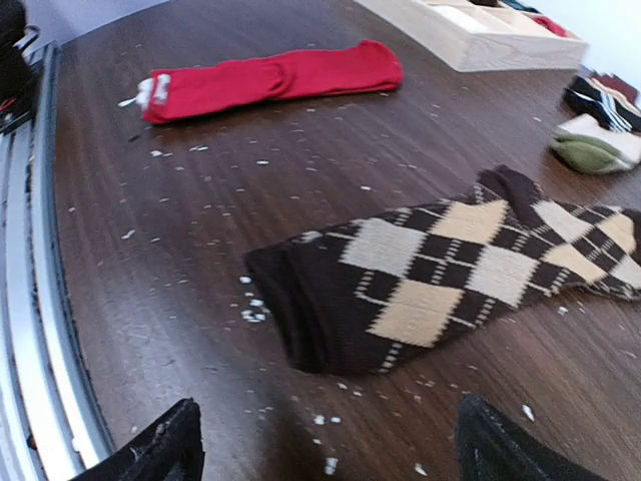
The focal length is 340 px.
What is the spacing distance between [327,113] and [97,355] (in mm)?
233

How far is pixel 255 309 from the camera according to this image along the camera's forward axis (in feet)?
0.556

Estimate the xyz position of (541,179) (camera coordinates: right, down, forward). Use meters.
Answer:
(0.172, -0.046, 0.231)

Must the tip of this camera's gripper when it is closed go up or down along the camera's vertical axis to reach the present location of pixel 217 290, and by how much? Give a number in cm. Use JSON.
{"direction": "up", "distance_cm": 2.7}

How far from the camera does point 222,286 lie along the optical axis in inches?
6.91

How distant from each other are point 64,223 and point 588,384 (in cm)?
35.6

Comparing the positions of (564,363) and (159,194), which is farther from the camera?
(159,194)

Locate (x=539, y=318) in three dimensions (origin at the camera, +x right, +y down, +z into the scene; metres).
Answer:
(0.124, 0.047, 0.167)

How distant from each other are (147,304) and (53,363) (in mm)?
72

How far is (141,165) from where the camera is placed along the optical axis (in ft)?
0.741

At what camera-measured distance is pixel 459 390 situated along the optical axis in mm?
147

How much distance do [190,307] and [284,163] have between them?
0.373 feet

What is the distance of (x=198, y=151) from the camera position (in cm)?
23.3

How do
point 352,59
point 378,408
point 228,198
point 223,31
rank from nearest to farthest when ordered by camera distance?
point 378,408 < point 228,198 < point 352,59 < point 223,31

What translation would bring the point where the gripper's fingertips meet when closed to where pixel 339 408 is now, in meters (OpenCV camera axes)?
(0.005, 0.023, 0.051)

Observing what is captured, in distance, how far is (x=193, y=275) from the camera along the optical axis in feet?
0.586

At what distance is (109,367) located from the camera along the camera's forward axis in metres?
0.146

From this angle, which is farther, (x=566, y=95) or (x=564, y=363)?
(x=566, y=95)

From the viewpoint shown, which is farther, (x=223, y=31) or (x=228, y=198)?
(x=223, y=31)

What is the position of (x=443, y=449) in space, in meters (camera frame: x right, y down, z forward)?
(0.055, 0.098, 0.131)

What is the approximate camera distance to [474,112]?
0.274 m

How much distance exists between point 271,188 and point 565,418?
0.223 m

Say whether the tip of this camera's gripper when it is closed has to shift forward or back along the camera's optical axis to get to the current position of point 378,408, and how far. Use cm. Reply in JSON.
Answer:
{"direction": "forward", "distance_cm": 5.1}

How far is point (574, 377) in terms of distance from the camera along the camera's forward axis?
0.481 feet

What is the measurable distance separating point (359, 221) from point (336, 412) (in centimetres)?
10.4

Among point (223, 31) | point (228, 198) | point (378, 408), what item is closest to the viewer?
point (378, 408)

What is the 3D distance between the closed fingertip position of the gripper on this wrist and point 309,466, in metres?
0.059
